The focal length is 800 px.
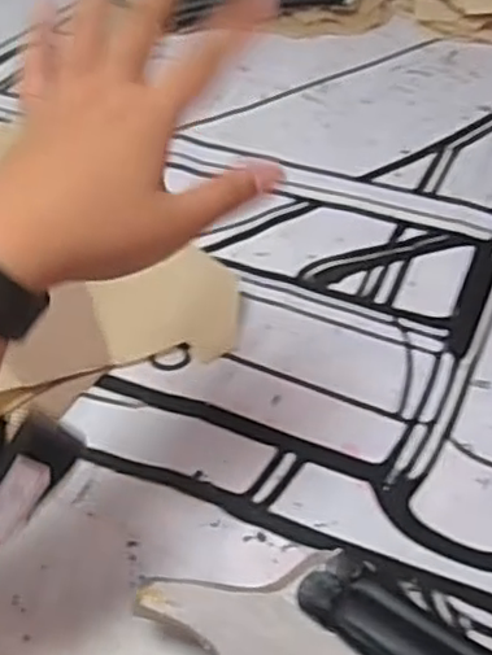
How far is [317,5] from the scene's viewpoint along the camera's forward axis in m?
0.99

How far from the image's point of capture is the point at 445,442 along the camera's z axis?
20.14 inches

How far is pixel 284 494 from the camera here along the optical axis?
47.3cm

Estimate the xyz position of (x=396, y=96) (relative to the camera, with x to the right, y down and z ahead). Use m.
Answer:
(0.158, -0.245, 0.873)

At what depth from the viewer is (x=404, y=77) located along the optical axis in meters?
0.91

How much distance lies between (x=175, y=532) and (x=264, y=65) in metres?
0.63

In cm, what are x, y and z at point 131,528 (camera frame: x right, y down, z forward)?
(-6.5, 11.4, 44.8)

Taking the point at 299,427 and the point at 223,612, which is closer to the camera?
the point at 223,612

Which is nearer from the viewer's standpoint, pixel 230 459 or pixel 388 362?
pixel 230 459

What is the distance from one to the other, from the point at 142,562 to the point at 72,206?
224 millimetres

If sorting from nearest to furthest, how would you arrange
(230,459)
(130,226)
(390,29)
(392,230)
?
(130,226) < (230,459) < (392,230) < (390,29)

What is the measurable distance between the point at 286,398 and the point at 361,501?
8.8 cm

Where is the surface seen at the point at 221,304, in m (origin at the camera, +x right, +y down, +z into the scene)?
(-0.018, -0.016, 0.569)

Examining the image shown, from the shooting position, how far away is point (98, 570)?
429mm

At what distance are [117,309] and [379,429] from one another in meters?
0.20

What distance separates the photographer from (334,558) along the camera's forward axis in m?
0.43

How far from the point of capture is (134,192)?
29.9cm

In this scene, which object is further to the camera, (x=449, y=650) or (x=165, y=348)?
(x=165, y=348)

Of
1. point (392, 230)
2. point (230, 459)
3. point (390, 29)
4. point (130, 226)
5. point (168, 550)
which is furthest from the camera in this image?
point (390, 29)

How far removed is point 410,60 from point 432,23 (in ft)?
0.33

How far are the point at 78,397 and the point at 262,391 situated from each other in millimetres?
122

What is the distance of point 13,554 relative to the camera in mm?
433

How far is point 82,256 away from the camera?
29.1 cm
